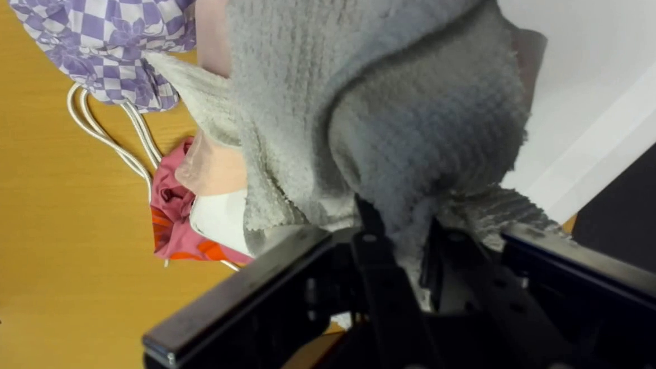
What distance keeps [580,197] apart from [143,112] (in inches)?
16.86

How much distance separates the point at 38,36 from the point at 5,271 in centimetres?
47.6

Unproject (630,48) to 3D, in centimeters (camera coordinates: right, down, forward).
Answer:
(18.2, -8.2, 24.9)

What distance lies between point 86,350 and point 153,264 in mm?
285

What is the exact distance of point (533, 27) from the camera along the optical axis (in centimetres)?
25.0

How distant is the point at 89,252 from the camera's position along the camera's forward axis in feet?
1.971

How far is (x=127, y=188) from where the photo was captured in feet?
1.744

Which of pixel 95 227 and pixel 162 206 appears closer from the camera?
pixel 162 206

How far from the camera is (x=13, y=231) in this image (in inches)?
23.14

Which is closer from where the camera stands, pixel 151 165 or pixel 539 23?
pixel 539 23

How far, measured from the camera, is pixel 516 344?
7.8 centimetres

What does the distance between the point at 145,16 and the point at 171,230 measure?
293mm

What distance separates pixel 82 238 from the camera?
585 mm

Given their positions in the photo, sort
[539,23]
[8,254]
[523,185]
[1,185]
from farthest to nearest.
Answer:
[8,254]
[1,185]
[523,185]
[539,23]

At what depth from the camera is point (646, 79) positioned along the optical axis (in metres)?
0.258

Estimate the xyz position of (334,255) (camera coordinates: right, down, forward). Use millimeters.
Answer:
(2, 22, 124)

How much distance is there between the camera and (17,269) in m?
0.630

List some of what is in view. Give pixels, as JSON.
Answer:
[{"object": "towel", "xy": [283, 73]}]
